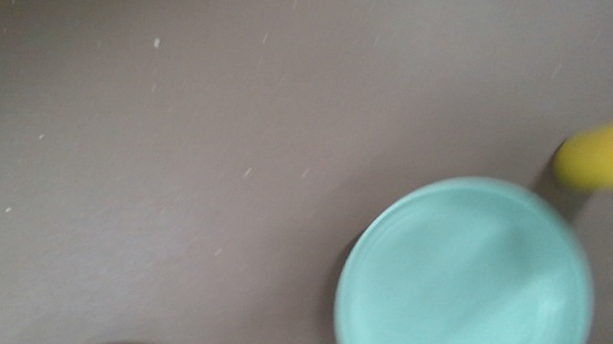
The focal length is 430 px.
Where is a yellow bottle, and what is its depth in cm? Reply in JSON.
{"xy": [599, 158], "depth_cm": 30.7}
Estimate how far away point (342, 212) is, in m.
0.355
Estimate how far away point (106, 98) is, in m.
0.348
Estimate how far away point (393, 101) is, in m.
0.351
